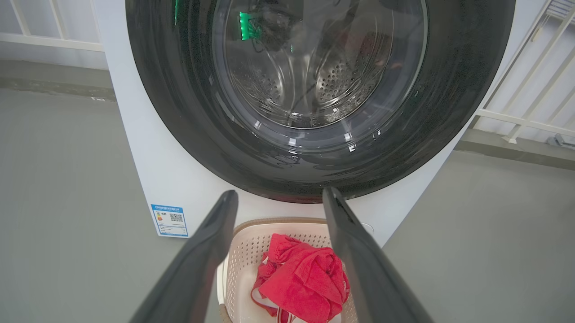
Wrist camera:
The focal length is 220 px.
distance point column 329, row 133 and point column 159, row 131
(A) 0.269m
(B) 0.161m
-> A
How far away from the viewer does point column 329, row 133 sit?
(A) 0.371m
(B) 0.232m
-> A
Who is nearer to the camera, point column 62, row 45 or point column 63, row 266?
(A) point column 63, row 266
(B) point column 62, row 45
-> A
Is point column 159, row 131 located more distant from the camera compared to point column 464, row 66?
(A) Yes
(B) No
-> A
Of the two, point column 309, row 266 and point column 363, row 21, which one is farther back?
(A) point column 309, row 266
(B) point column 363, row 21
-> A
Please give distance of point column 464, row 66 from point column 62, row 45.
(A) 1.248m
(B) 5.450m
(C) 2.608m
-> A
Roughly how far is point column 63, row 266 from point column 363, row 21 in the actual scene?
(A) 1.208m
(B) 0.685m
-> B
